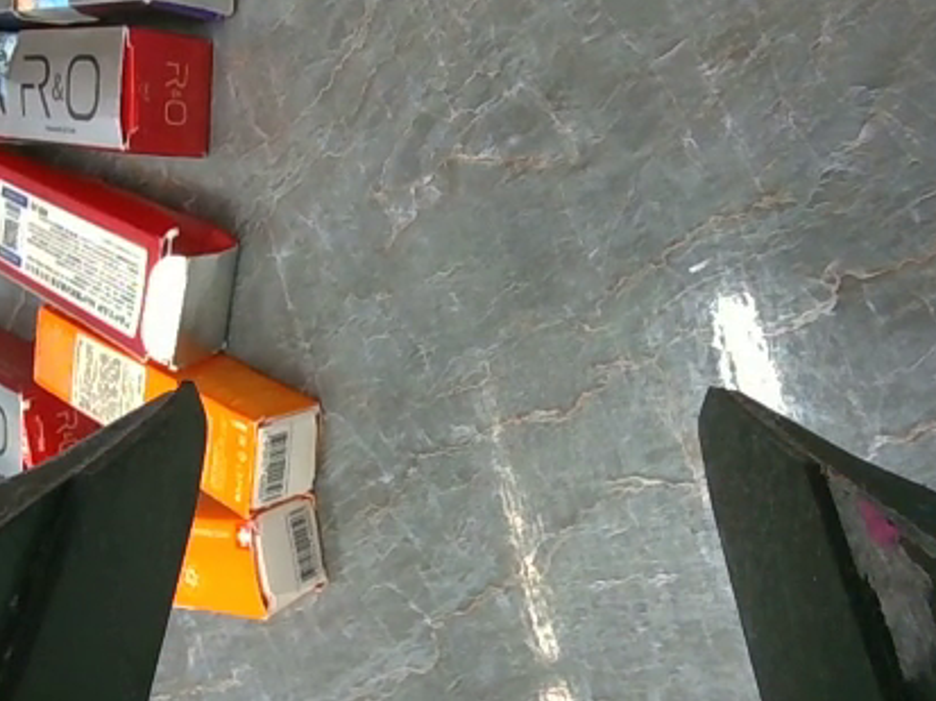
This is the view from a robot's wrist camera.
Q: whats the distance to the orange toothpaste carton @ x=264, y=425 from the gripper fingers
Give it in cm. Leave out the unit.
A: 18.6
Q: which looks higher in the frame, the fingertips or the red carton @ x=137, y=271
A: the red carton @ x=137, y=271
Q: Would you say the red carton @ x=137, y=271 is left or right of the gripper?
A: left
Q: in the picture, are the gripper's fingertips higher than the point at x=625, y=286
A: no
